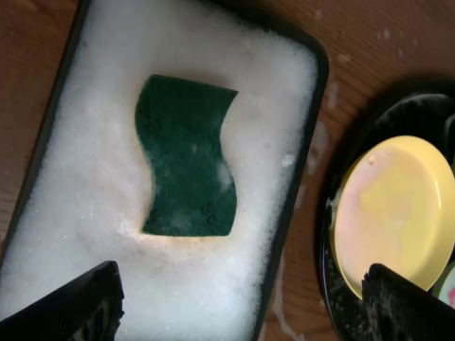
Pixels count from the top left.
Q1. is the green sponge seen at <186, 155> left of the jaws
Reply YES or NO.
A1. YES

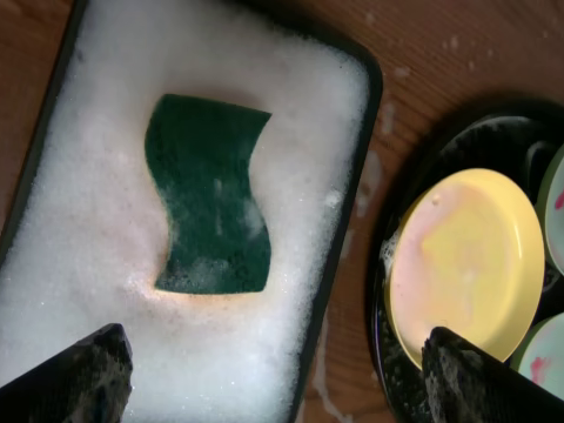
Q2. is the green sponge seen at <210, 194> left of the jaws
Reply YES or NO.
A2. YES

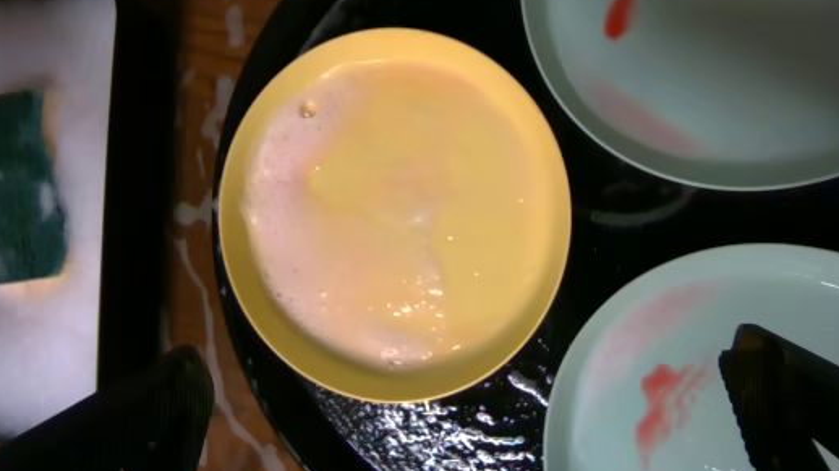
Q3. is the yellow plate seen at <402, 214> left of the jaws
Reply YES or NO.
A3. YES

